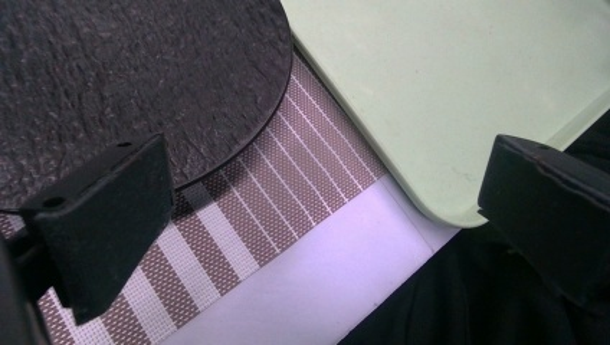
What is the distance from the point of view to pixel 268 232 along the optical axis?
0.540ft

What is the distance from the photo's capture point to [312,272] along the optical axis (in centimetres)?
16.3

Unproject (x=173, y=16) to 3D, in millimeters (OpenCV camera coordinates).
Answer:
(-81, -97, 191)

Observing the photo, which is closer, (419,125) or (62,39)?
(62,39)

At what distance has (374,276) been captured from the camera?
170 mm

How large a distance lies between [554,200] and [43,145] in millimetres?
193

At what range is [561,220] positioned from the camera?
0.067 metres

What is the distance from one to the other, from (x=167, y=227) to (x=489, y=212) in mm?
137

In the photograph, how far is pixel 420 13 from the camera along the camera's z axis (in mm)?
261

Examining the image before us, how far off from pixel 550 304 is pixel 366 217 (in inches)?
4.86

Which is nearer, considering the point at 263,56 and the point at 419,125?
the point at 263,56

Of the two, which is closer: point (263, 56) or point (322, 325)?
point (322, 325)

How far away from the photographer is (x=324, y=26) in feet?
0.745

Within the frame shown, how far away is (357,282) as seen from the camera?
0.166 m

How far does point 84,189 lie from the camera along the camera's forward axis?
0.059 metres

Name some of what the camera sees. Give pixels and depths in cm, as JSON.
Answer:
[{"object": "round dark textured slate plate", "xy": [130, 79], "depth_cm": 16.9}, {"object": "brown-and-white striped woven placemat", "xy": [288, 178], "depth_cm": 17.9}, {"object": "pale green rounded-square plastic tray", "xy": [445, 86], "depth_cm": 23.5}]

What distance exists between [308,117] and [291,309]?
113 millimetres

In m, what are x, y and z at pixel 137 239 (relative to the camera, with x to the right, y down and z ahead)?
(-0.039, 0.016, 0.073)
